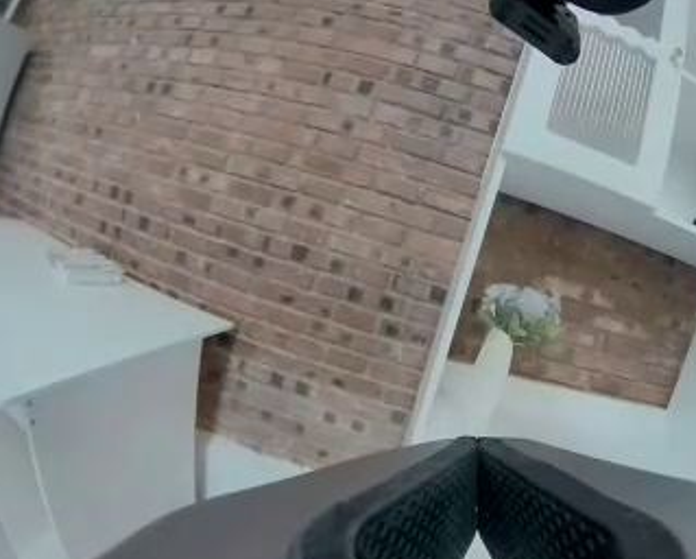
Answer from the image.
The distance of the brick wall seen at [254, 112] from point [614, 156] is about 906 mm.
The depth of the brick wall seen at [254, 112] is 912 mm.
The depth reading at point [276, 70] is 889 mm.
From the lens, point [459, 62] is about 754 mm away.
